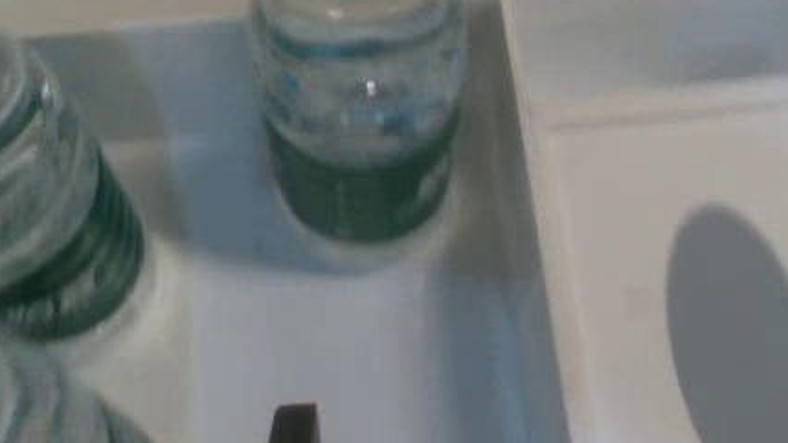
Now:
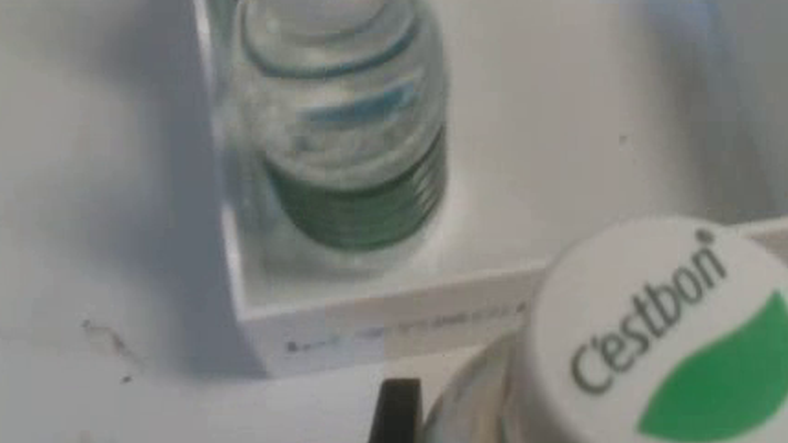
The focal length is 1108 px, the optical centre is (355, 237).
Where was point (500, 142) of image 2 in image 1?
out of view
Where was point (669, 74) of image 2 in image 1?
[448, 375]
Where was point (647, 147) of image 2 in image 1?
out of view
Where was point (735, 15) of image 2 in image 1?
[517, 322]
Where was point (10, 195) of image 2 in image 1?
out of view
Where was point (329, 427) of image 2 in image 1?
out of view
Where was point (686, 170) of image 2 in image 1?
out of view
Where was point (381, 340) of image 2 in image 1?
out of view
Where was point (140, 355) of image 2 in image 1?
out of view
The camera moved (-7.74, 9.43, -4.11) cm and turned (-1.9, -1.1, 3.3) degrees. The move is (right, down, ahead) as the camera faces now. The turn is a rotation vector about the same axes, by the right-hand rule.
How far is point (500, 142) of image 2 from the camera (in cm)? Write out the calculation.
Same point in image 1: out of view, so can't triangulate
Depth by eye ≈ 41.6 cm
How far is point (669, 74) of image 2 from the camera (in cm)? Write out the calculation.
Same point in image 1: (448, 375)
Lens distortion: small
Without the rotation = (448, 375) rotated by (1.9, 1.1, -3.3) degrees = (476, 332)
Shift in y = 332 − 74 = 258 px
Pixels from centre = 332 − 237 = 95 px
Depth = (focal length × move down − pixels from centre × move ahead) ÷ shift = (1108 × 9.43 − 95 × (-4.11)) ÷ 258 = (10448.44 − (-390.45)) ÷ 258 = 10838.89 ÷ 258 = 42.0 cm
